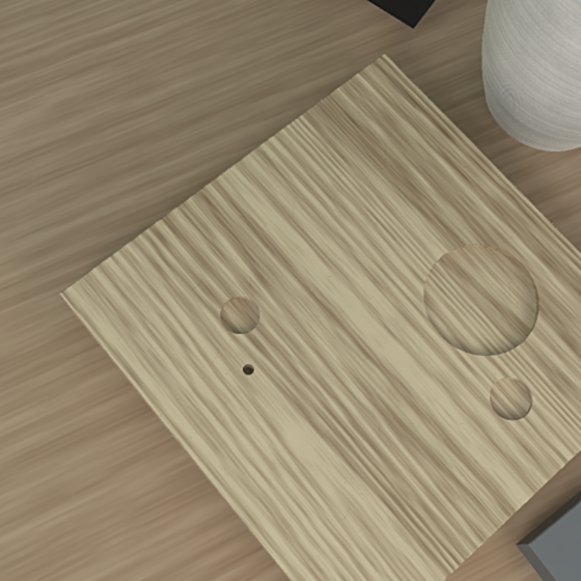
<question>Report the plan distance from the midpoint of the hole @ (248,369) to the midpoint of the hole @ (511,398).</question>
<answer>106 millimetres</answer>
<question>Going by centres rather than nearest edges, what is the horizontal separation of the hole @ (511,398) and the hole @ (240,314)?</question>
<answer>114 millimetres</answer>
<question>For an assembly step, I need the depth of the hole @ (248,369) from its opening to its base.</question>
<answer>6 millimetres</answer>
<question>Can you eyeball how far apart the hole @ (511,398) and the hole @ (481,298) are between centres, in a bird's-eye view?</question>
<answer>43 millimetres</answer>
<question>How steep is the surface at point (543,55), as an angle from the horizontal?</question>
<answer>86 deg</answer>
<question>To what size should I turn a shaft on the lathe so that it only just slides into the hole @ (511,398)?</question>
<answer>17 millimetres</answer>
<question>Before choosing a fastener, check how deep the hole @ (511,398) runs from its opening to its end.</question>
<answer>4 millimetres</answer>
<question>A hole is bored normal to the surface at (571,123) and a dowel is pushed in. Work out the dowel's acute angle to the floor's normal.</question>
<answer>80 deg</answer>
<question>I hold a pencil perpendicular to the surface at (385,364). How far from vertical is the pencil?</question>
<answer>0 deg</answer>
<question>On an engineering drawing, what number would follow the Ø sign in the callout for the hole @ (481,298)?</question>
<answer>49 millimetres</answer>
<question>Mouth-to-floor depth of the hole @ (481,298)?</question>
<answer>4 millimetres</answer>
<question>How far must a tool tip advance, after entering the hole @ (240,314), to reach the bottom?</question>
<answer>4 millimetres</answer>
